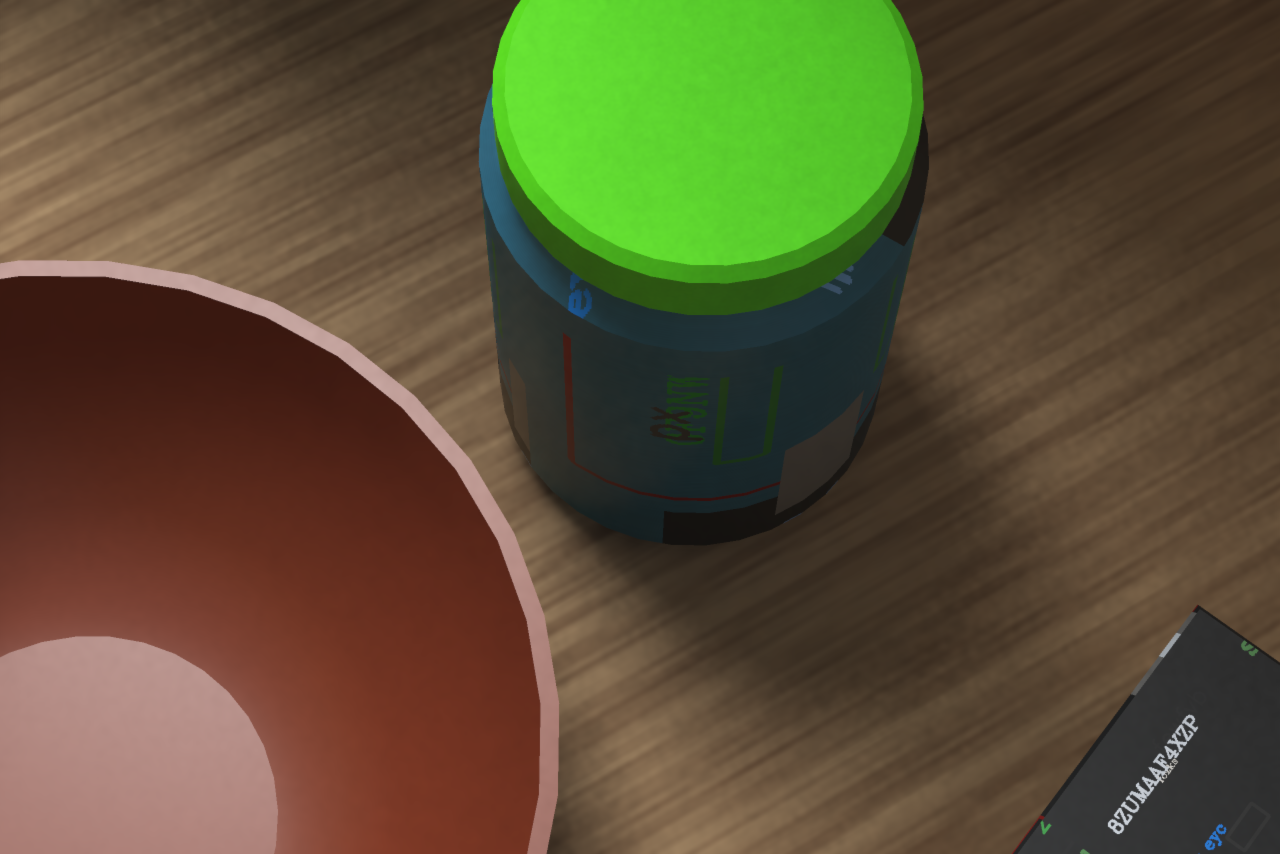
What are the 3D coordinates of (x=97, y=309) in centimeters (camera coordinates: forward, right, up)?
(45.3, -9.5, 2.1)

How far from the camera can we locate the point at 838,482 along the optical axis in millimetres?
493

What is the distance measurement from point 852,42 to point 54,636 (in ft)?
0.61

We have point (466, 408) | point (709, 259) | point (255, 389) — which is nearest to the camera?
point (709, 259)

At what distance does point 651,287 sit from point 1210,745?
12.7cm

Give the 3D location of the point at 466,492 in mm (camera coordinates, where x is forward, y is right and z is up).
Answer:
(433, -29, -11)

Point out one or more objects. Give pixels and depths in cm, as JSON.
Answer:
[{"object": "jar", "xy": [698, 249], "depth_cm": 38.7}]

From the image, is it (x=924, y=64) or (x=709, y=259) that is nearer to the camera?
(x=709, y=259)

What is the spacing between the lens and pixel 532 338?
0.43 metres

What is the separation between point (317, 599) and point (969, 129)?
164mm

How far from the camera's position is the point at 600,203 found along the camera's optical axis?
39.0 cm

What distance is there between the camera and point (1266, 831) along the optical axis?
1.407 feet

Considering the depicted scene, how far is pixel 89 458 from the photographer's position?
47.2cm

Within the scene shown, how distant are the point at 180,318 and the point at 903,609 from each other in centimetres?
14.3

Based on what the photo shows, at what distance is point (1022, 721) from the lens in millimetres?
475

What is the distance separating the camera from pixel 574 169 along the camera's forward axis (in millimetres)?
392

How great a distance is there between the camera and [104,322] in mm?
456

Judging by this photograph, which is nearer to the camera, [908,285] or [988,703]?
[988,703]
